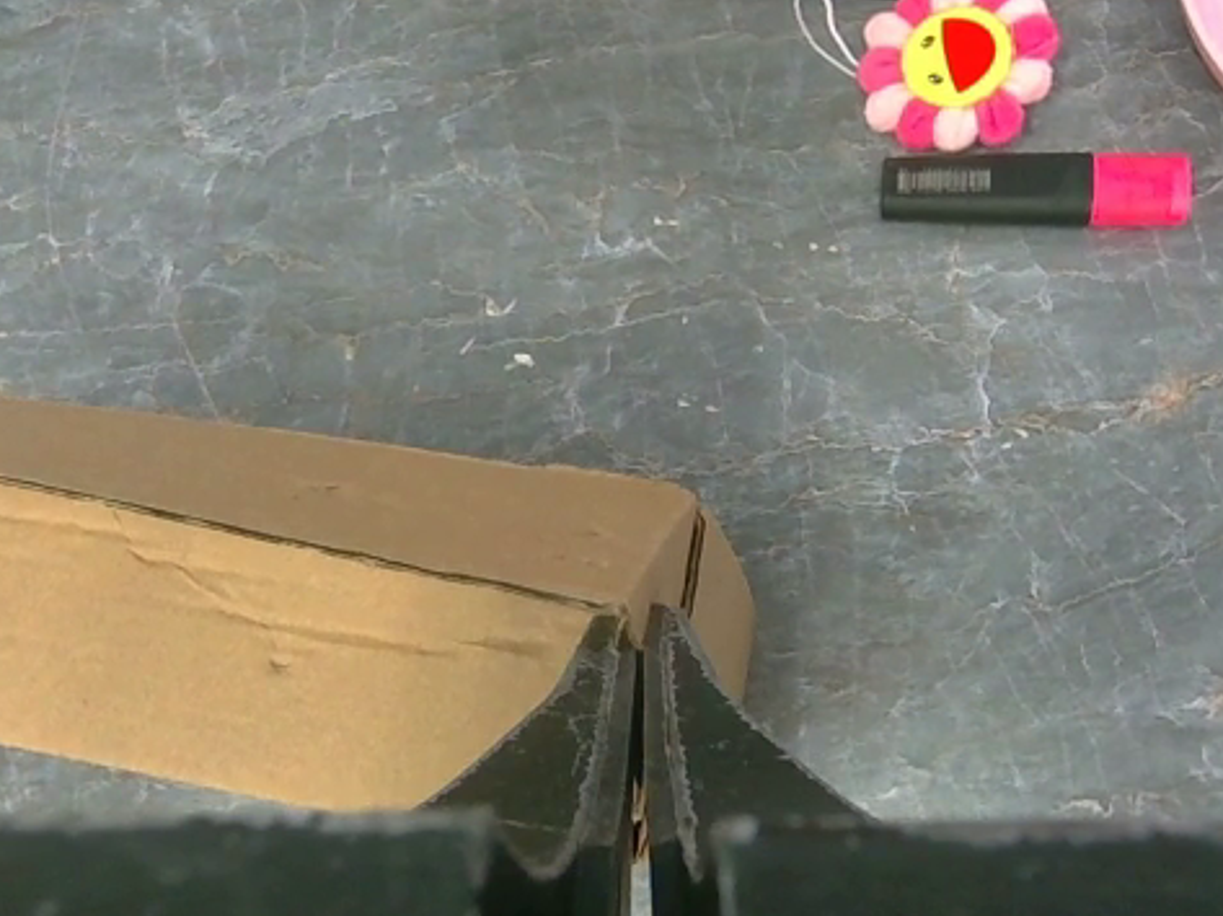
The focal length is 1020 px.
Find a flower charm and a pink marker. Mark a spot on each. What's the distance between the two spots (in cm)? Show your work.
Flower charm: at (955, 60), depth ≈ 36.8 cm
Pink marker: at (1007, 190), depth ≈ 35.7 cm
Gap across the image ≈ 5.3 cm
Depth gap = 36.8 − 35.7 = 1.1 cm
Straight-line distance = √(gap across the image² + depth gap²) = √(5.3² + 1.1²) = 5.4 cm
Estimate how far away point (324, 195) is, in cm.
41.4
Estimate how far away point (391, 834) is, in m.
0.03
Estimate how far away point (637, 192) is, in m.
0.39
